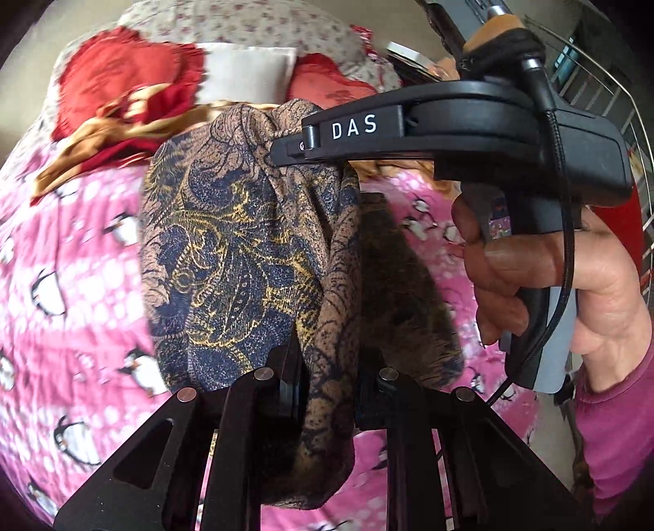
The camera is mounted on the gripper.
### Of the two, the spot at pixel [359, 83] and the spot at pixel [272, 91], which is closest to the camera?
The spot at pixel [272, 91]

### Of the two, the spot at pixel [205, 102] and the spot at pixel [518, 320], which is closest to the camera?
The spot at pixel [518, 320]

### Of the two, the spot at pixel [156, 142] and the spot at pixel [304, 61], which is closest to the camera?
The spot at pixel [156, 142]

### How far is the spot at pixel [359, 83] from the spot at pixel [272, 91]?
36 centimeters

### Distance of the spot at pixel [293, 76] from the lens?
63 centimeters

### How far would I have to move to get from the spot at pixel [518, 320] to the spot at pixel [205, 102] in a straight line?
68 centimeters

### Please estimate how far the spot at pixel [156, 142] lies from the spot at pixel [293, 76].
62 centimeters

